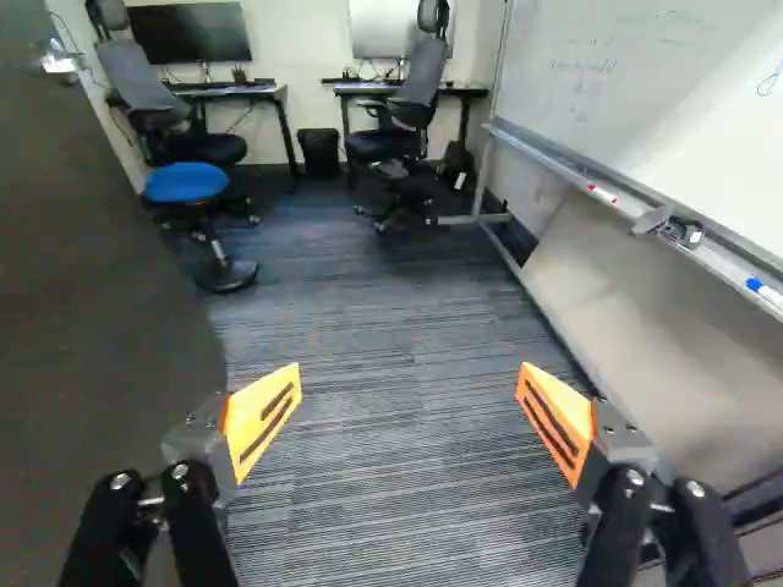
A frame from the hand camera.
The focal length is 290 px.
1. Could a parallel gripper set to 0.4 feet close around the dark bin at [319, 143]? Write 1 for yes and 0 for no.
0
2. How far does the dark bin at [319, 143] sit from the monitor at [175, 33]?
Just about 4.0 feet.
